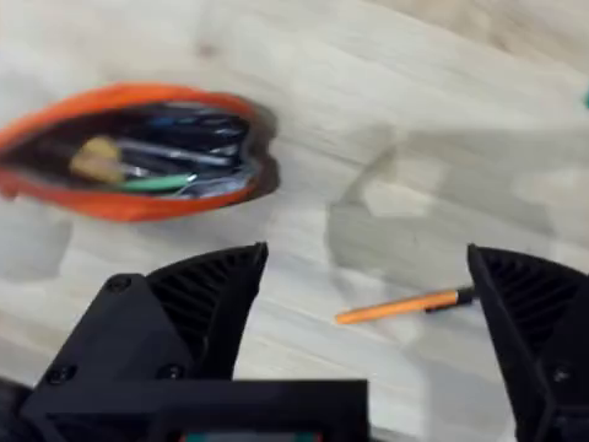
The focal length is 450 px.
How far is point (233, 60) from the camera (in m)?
0.395
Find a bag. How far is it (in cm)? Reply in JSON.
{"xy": [129, 154], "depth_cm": 37.5}
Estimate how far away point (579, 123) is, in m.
0.385
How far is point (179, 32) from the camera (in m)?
0.394
